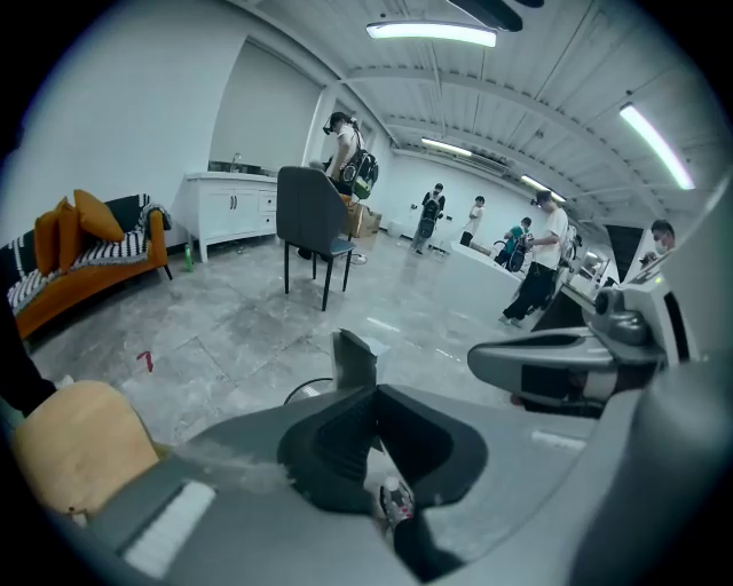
> I'd like to know the distance between the dark chair near x=313, y=222 and the spot at pixel x=460, y=305.
A: 3.4 ft
B: 5.0 ft
C: 7.4 ft
D: 11.0 ft
B: 5.0 ft
> I'd like to know the distance between the spot at pixel x=402, y=180 and the spot at pixel x=506, y=204.
A: 24.6 ft
B: 9.7 ft
C: 15.5 ft
D: 39.1 ft
B: 9.7 ft
> I'd like to know the distance between the spot at pixel x=360, y=159 and the spot at pixel x=475, y=335.
A: 6.1 ft
B: 18.5 ft
C: 10.6 ft
A: 6.1 ft
> I'd like to know the distance between the spot at pixel x=475, y=306 and the spot at pixel x=289, y=207.
A: 2.6 ft
B: 5.7 ft
C: 12.6 ft
D: 27.6 ft
B: 5.7 ft
> Tell me if the spot at pixel x=360, y=159 is beyond 7 ft from the camera.
A: Yes
B: No
B: No
> depth of the dark chair near x=313, y=222
A: 0.6 ft
B: 2.6 ft
C: 0.3 ft
D: 1.3 ft
B: 2.6 ft
> Tell me the distance from the viewpoint to the spot at pixel x=289, y=207.
A: 2.5 ft
B: 5.2 ft
A: 2.5 ft
